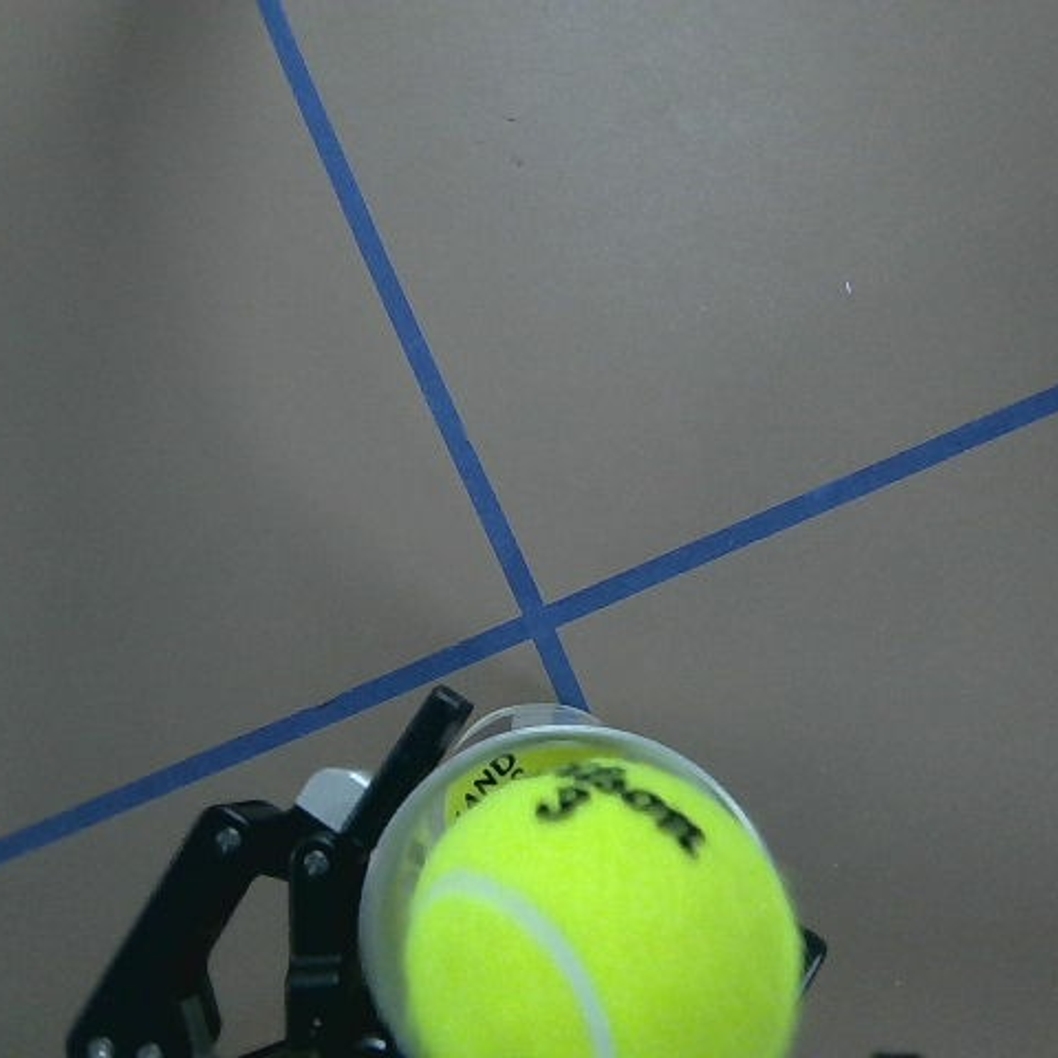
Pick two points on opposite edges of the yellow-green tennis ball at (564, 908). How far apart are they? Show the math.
Physical size ≈ 6.7 cm
Edge pixels: (411, 908), (790, 908)
Size in pixels = 790 − 411 = 379 px
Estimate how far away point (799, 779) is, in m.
0.398
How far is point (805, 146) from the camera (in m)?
0.431
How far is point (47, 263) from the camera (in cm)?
45.9
